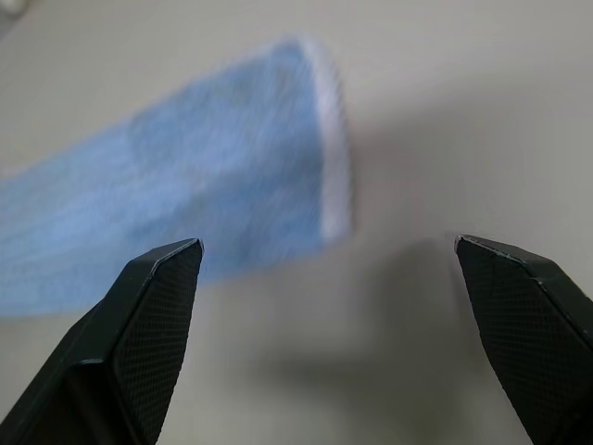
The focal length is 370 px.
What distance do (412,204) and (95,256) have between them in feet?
0.507

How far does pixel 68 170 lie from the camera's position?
224mm

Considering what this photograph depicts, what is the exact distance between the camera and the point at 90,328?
0.197 feet

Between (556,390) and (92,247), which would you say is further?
(92,247)

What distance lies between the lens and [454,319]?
9.5cm

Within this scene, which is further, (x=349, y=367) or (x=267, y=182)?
(x=267, y=182)

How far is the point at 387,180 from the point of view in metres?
0.122

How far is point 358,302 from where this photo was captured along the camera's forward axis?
113 mm

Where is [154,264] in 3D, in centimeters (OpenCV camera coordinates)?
(-2.8, 0.9, 7.4)

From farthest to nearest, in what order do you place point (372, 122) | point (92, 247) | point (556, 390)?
1. point (92, 247)
2. point (372, 122)
3. point (556, 390)

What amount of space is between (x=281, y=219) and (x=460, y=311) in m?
0.067

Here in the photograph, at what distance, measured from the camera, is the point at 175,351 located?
79mm

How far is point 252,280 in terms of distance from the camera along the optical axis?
0.132m

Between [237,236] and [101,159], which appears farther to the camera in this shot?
[101,159]

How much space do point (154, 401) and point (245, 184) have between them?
96 millimetres

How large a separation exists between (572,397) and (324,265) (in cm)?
7.4

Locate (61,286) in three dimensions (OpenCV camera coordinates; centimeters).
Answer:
(-12.2, 3.4, 19.1)

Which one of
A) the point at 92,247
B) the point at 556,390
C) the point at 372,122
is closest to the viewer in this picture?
the point at 556,390

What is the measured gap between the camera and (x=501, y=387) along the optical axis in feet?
0.266

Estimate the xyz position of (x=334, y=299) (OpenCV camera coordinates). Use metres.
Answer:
(0.013, 0.025, 0.117)

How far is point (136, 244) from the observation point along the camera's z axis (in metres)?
0.171

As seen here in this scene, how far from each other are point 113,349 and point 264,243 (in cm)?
8.2

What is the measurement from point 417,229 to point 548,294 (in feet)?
0.158
